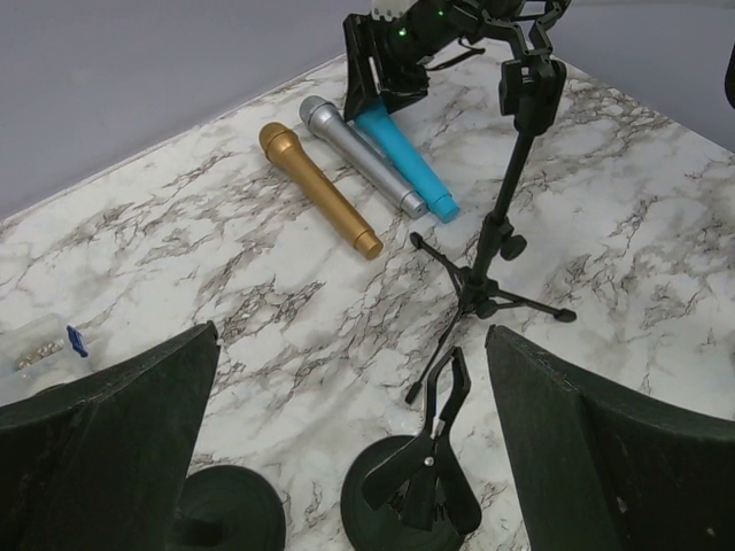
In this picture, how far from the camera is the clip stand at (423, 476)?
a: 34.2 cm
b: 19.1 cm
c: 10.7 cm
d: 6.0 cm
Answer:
b
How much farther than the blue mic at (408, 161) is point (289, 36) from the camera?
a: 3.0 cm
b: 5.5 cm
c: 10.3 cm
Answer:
c
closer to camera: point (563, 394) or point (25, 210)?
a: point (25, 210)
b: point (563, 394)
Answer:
b
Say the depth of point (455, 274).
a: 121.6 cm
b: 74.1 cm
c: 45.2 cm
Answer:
c
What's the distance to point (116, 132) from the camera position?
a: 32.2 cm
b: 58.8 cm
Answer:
b
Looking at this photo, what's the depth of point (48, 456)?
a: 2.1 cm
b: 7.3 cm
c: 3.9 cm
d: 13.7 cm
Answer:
b
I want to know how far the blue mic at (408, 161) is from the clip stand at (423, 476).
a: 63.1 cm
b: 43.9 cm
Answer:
b
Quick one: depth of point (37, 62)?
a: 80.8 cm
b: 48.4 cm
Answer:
b
